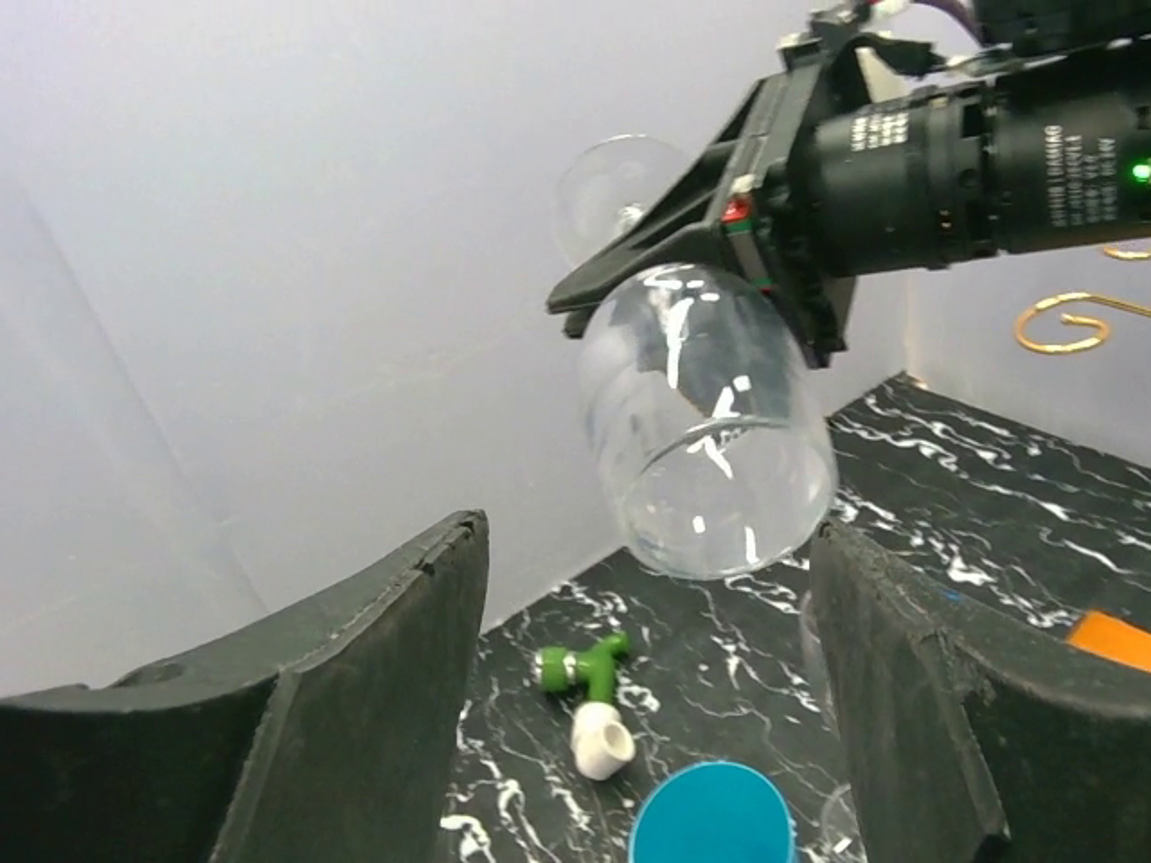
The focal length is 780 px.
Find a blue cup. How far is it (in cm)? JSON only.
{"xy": [713, 818], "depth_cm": 42.3}
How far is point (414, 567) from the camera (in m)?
0.112
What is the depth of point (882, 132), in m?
0.245
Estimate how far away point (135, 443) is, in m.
0.557
